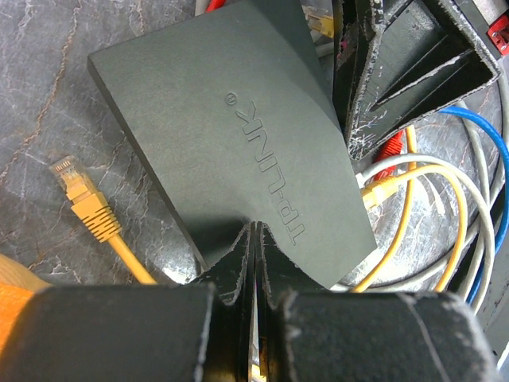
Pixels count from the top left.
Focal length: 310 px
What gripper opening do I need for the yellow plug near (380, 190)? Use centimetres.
~1.3 cm
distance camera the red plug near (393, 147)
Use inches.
~8.6 in
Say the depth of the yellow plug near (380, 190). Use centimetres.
~19.7 cm
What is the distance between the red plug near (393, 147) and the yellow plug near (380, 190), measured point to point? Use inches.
~1.6 in
